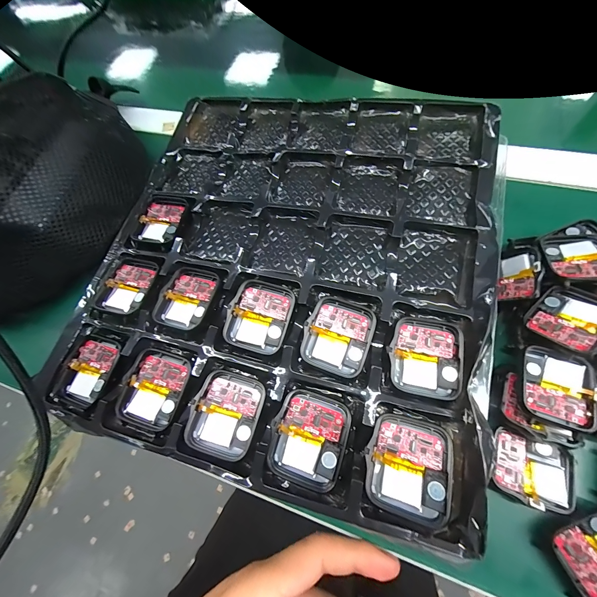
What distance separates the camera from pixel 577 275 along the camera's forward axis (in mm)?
178

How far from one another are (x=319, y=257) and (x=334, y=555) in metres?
0.174

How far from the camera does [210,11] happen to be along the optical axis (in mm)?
602

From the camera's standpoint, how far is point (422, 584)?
0.260 meters

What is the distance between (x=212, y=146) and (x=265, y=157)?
0.055m

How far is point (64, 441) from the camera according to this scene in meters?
0.819

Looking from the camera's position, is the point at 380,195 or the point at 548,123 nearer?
the point at 380,195

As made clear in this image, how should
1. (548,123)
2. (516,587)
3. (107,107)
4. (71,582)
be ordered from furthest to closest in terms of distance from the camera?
(71,582)
(548,123)
(107,107)
(516,587)

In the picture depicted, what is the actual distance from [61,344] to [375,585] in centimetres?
33.6

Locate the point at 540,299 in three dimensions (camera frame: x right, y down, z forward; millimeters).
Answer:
(158, 0, 181)

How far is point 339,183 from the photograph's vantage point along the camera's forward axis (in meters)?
0.212

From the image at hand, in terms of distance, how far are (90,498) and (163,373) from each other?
958mm

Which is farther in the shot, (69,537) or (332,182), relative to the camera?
(69,537)

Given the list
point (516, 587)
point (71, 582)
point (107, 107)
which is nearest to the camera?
point (516, 587)

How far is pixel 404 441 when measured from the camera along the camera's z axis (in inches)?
5.54

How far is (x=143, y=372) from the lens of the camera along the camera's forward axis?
6.67 inches

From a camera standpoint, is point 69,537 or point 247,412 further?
point 69,537

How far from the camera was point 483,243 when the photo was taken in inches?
6.58

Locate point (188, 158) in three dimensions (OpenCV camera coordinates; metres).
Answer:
(-0.099, -0.126, 0.249)

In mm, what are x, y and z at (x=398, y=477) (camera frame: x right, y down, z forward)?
(48, 87, 135)

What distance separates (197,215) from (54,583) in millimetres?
1083

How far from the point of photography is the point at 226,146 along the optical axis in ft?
0.800

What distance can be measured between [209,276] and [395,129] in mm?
186
